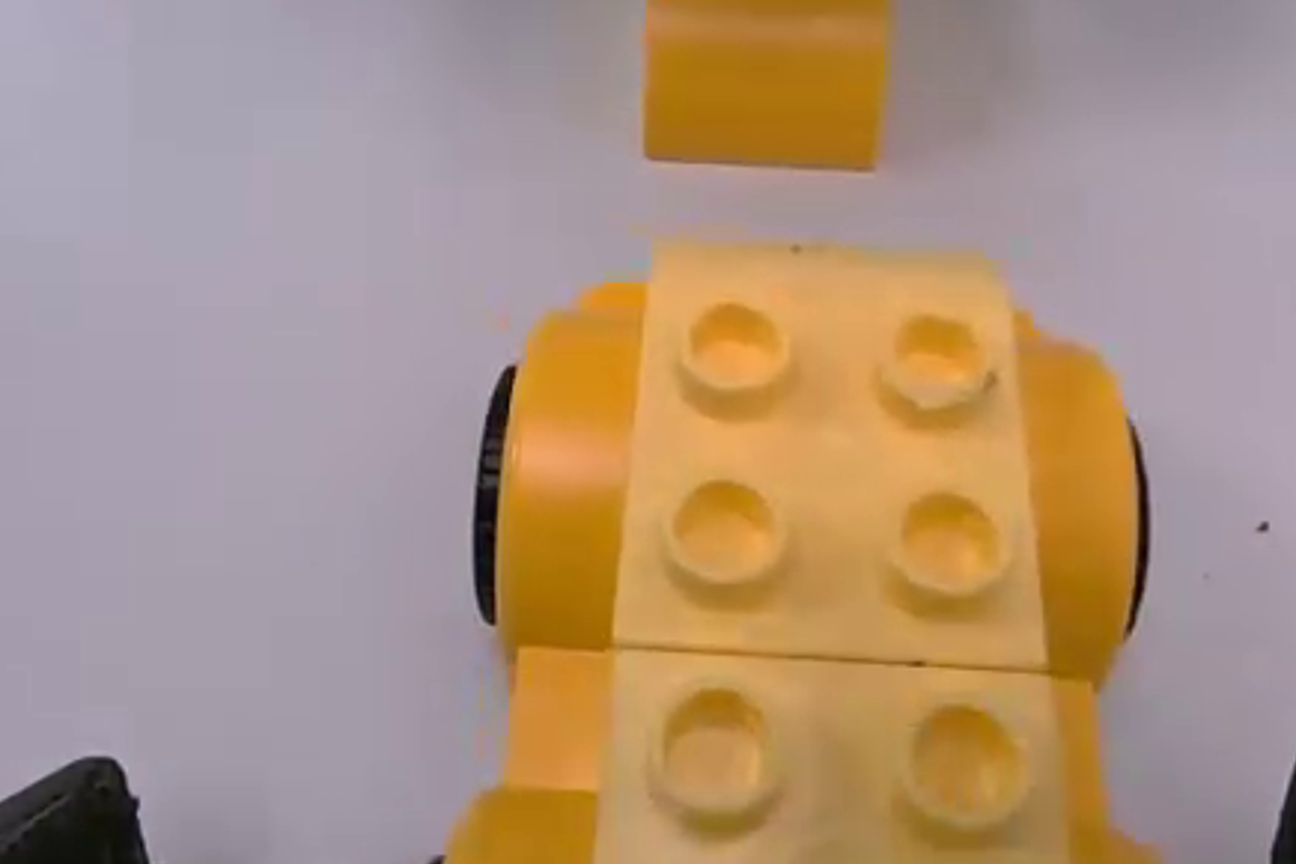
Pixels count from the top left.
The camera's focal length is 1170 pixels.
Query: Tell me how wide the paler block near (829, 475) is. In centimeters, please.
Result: Best guess: 3.1 cm.
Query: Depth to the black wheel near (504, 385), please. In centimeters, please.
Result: Roughly 10.9 cm from the viewpoint.
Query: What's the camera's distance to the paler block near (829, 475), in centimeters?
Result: It's about 9.1 cm away.
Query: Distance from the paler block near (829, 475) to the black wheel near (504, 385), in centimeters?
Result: Just about 3.4 cm.
